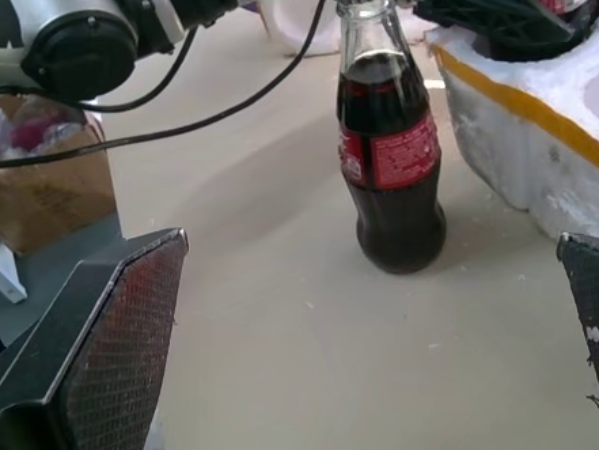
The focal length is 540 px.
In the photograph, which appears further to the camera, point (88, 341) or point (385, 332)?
point (385, 332)

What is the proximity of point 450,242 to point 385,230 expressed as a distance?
0.059 m

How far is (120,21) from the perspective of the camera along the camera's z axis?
0.308 meters

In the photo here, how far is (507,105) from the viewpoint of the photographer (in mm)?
293

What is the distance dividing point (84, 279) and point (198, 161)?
1.332 ft

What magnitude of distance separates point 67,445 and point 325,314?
0.923ft

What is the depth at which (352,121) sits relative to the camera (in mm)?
273

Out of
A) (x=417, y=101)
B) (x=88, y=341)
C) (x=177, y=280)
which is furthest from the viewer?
(x=417, y=101)

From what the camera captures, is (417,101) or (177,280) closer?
(177,280)

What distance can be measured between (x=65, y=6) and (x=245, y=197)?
0.187 m

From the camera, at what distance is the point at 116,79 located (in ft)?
1.061

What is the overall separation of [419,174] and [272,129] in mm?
217

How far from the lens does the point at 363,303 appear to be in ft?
1.095

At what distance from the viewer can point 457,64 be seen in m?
0.316

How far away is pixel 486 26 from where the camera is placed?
29.7 cm

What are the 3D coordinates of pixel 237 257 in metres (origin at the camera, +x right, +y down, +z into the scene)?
(-0.044, 0.023, 0.385)

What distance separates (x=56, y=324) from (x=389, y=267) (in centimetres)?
28.7

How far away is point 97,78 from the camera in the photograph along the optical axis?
0.317 m

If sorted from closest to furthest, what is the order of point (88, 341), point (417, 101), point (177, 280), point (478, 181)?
point (88, 341)
point (177, 280)
point (417, 101)
point (478, 181)

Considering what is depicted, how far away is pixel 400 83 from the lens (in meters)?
0.259

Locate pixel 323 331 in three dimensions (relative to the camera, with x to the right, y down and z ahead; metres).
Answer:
(0.015, 0.064, 0.328)

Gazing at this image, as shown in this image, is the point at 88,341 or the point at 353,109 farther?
the point at 353,109

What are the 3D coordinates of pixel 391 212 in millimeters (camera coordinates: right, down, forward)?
(51, -7, 299)
